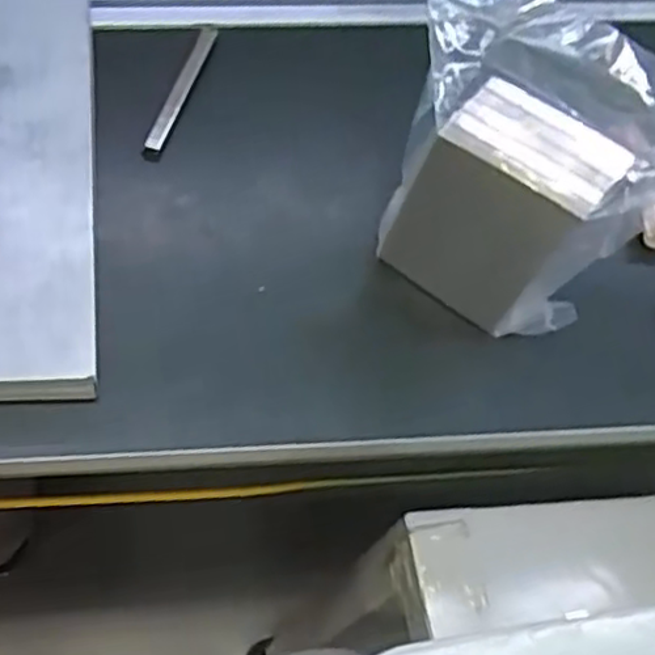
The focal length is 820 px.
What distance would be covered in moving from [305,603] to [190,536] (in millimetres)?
165

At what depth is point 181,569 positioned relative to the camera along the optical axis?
104.4 centimetres

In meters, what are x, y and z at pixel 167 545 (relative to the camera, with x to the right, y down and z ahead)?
(-0.209, 0.283, 1.044)

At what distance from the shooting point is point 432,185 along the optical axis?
0.428 meters

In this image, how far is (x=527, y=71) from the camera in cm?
40.0

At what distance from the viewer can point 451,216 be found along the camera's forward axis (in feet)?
1.442

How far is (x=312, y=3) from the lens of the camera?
577 mm

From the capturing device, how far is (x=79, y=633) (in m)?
1.016

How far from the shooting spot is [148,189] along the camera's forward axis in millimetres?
493

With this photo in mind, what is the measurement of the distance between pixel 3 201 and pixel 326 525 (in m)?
0.726

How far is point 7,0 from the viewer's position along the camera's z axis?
0.479 meters

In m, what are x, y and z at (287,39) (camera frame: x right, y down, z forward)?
(-0.029, -0.199, 0.569)

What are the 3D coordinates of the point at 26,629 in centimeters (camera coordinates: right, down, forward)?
(-38.3, 38.7, 100.0)

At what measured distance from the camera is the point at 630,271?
527 millimetres
